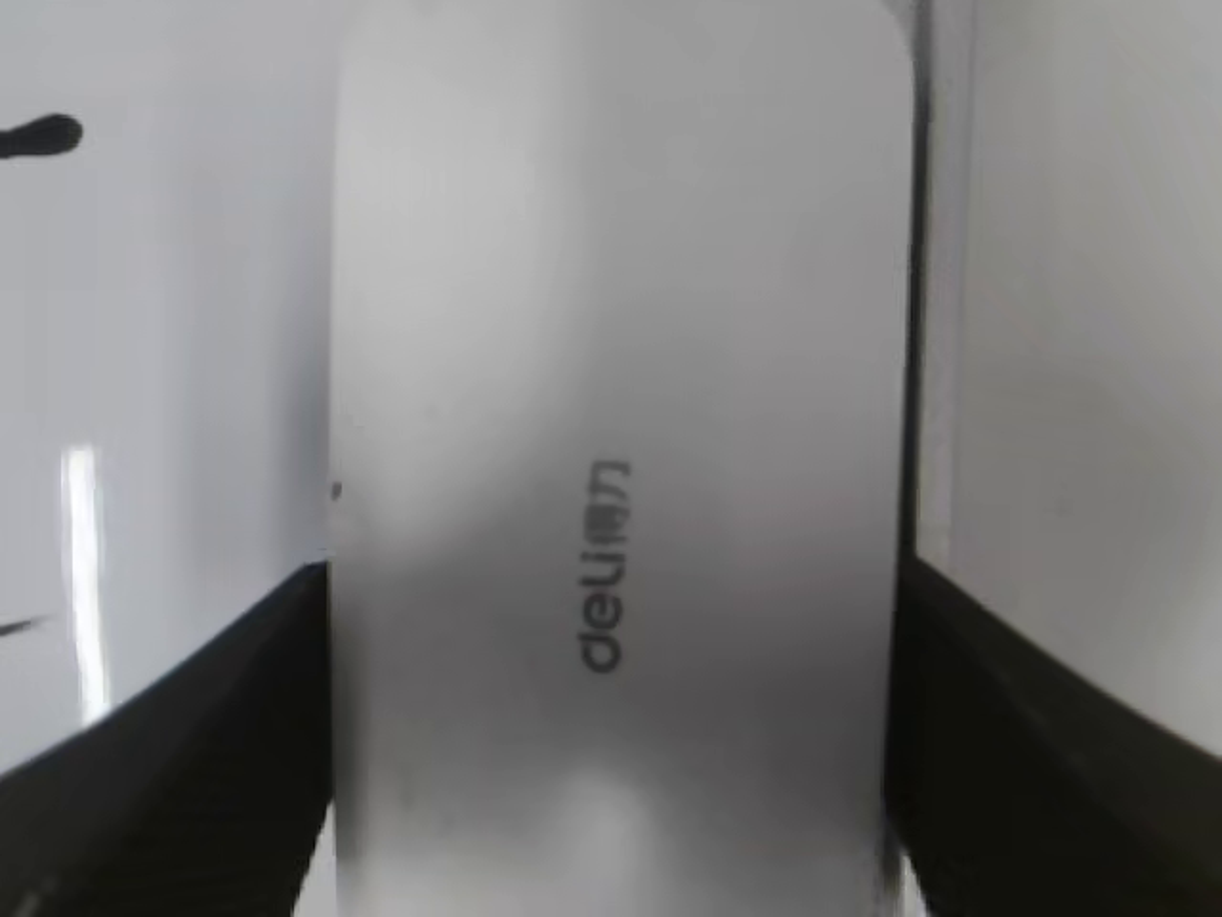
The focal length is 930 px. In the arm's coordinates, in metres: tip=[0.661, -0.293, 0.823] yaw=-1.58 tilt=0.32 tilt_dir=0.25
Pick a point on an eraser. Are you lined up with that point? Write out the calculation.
Eraser: at (611, 383)
Spot straight below the gripper: (606, 620)
Gap right in the image ≈ 0.002 m
Gap up in the image ≈ 0.033 m
Image right, in the arm's axes = (cos(yaw), sin(yaw)) = (cos(-1.58), sin(-1.58)) = (-0.009, -1.000)
Image up, in the arm's axes = (-sin(yaw), cos(yaw)) = (1.000, -0.009)
Move = gap right × image right + gap up × image up = 0.002 × (-0.009, -1.000) + 0.033 × (1.000, -0.009) = (0.033, -0.002) m
Target = tip + move = (0.661, -0.293) + (0.033, -0.002) = (0.694, -0.295) m
Length of the move = √(0.033² + (-0.002)²) = 0.033 m
Lined up (within 0.02 m)? 0.033 ≥ 0.02, so no
